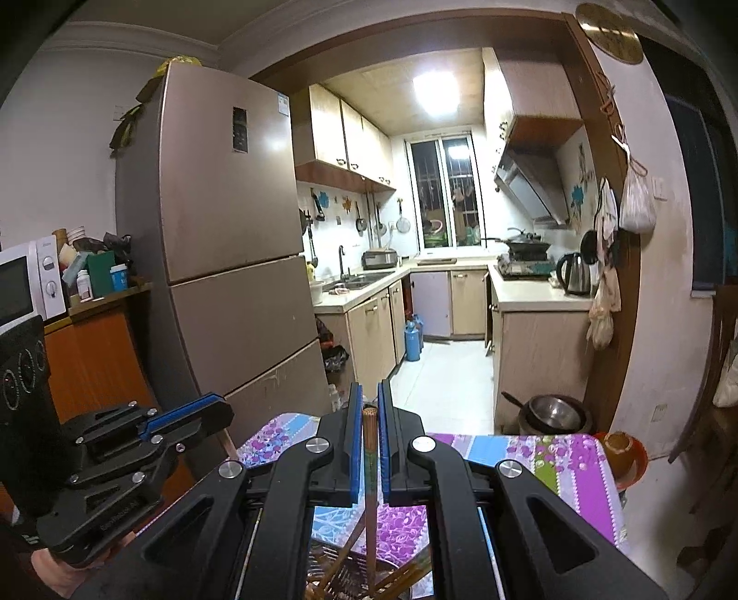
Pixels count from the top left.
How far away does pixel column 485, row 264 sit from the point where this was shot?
248.8 cm
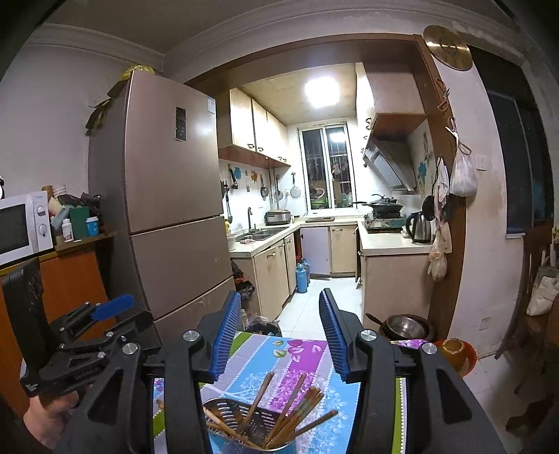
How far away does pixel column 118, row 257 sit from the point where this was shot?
74.5 cm
